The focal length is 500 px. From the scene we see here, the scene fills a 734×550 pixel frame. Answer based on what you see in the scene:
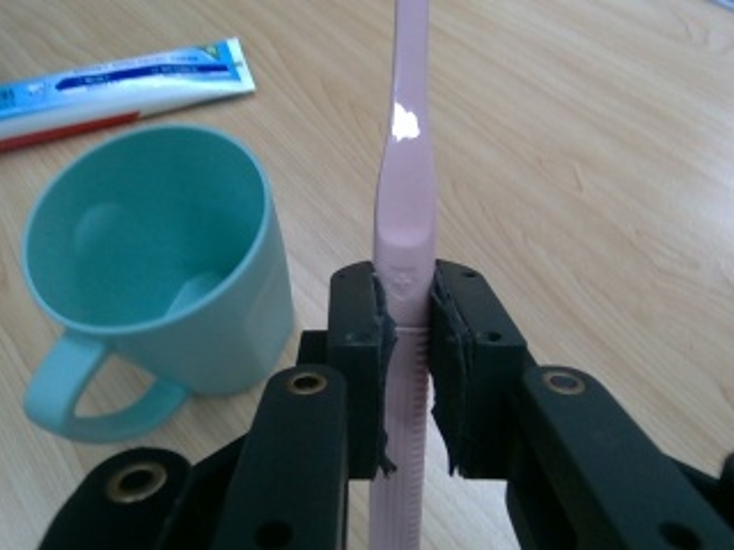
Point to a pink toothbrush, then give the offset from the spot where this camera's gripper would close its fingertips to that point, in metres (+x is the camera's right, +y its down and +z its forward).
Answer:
[407,173], offset (0.000, -0.025, -0.020)

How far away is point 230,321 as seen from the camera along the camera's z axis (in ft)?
0.57

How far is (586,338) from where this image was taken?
250 mm

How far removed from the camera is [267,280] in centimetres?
17.9

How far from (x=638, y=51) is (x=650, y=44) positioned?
0.039ft

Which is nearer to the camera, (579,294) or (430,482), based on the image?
(430,482)

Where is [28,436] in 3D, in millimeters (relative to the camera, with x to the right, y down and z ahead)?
(-162, 78, 235)

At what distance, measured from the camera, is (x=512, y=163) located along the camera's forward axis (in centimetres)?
30.6

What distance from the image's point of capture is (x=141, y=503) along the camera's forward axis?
5.3 cm

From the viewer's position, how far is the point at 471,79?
0.34m

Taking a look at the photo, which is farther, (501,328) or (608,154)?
(608,154)

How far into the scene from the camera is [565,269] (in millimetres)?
269

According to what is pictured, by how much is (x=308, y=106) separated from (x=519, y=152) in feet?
0.47

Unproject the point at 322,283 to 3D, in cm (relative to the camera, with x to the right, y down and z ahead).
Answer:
(-2.4, 0.4, 27.0)

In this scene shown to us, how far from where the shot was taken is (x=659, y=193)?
0.29 meters

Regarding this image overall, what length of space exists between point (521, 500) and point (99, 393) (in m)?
0.23

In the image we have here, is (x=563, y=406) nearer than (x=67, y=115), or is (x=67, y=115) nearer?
(x=563, y=406)

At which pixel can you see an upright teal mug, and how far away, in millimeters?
(159, 264), 243 millimeters

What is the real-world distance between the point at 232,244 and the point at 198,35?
0.22 m
